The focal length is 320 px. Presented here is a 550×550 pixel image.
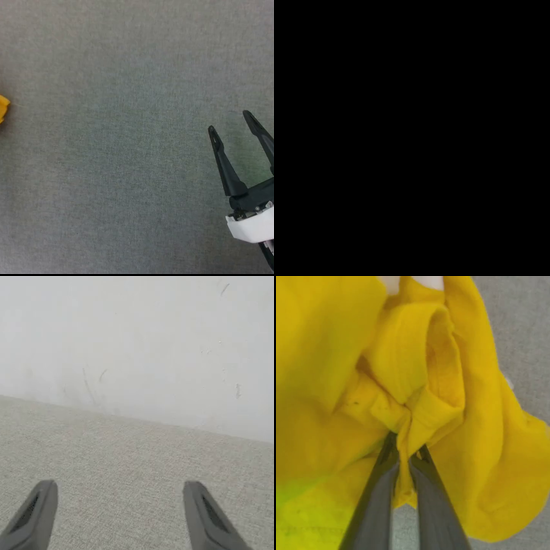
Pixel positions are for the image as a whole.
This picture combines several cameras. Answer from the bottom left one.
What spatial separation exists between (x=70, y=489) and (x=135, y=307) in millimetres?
326

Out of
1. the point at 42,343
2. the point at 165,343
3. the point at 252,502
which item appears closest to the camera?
the point at 252,502

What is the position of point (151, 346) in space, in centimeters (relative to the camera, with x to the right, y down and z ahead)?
(2.0, -9.9, 49.8)

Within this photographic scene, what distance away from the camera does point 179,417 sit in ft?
1.72

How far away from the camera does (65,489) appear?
0.24m

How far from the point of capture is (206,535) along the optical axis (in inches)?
3.22

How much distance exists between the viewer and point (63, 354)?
1.950 feet

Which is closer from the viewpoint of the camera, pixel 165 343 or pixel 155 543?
pixel 155 543

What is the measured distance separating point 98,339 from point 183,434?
0.27 m

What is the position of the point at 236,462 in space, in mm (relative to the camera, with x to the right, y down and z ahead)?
(86, 44, 279)

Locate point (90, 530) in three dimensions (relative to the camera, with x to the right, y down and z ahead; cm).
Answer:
(-3.0, 7.6, 19.7)

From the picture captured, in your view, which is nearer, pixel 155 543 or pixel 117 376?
pixel 155 543

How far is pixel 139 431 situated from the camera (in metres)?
0.35

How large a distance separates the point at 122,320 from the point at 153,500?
1.139 feet

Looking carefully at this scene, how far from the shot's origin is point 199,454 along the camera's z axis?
0.29 m

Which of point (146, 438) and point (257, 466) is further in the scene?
point (146, 438)

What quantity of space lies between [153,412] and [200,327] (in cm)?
16.3

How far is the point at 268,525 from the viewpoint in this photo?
0.20m

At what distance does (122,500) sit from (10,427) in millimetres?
195

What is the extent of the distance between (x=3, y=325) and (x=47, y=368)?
125 mm

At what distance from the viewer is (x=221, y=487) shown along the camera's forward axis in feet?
0.79

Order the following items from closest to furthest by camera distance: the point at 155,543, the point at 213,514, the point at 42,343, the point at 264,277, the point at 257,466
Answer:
the point at 213,514
the point at 155,543
the point at 257,466
the point at 264,277
the point at 42,343

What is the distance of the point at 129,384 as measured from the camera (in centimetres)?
54.9
